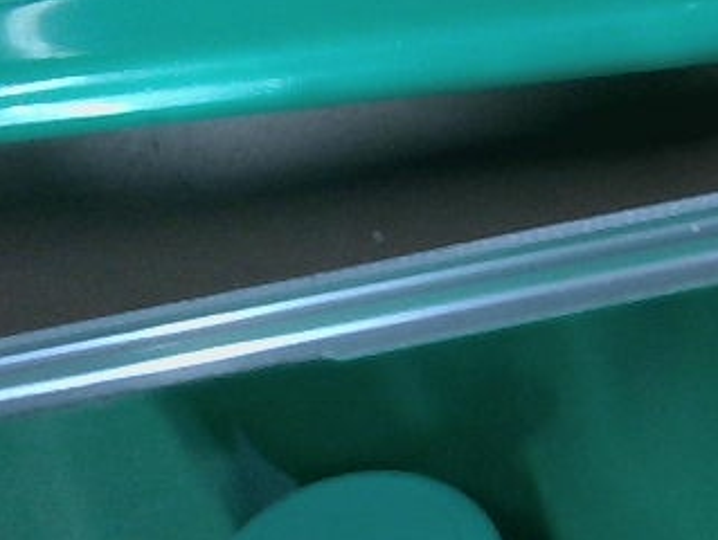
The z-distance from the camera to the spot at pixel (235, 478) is 15.0 centimetres.
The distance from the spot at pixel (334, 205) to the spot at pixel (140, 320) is 5.6 centimetres.
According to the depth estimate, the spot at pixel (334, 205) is 20.6 centimetres from the camera.
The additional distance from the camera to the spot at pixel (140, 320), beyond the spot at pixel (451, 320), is 2.2 centimetres.
